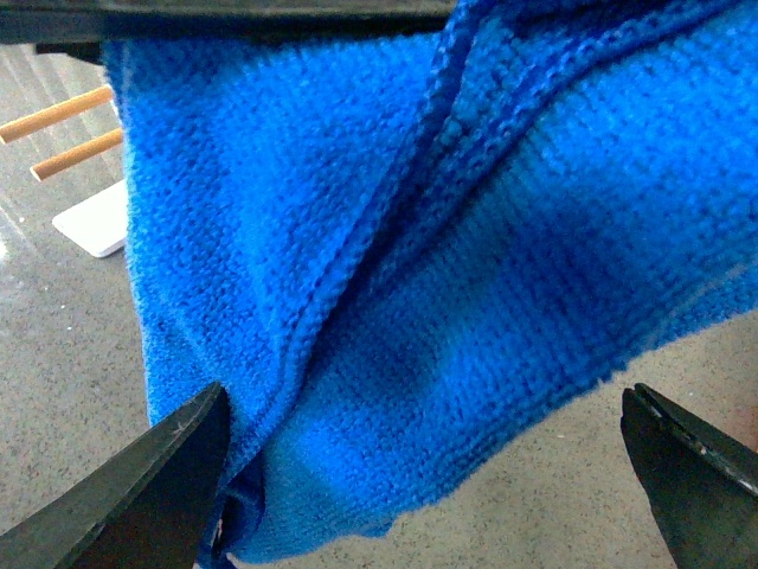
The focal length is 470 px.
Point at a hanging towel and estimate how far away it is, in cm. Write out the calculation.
Location: (415, 262)
Edge pixels: (431, 34), (481, 463)
Apparent size = √((481 - 431)² + (463 - 34)²) = 432 px
Physical size ≈ 6.6 cm
Distance from the camera = focal length · physical size / apparent size = 470 · 6.6 / 432 = 7.2 cm
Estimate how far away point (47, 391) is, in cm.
37.9
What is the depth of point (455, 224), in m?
0.069
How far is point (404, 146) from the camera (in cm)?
6.5
